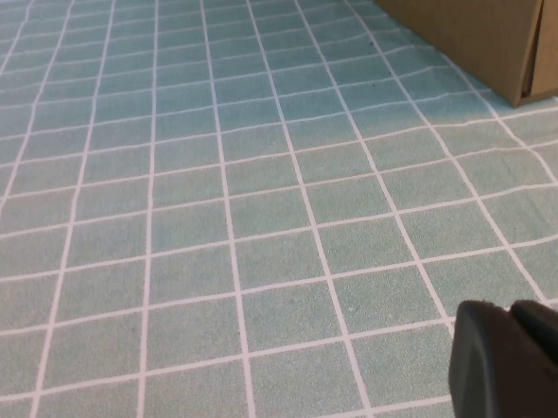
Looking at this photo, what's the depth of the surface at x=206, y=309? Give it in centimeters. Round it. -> About 28 centimeters.
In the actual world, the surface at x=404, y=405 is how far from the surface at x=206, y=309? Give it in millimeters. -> About 103 millimeters.
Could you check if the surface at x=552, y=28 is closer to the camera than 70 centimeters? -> Yes.
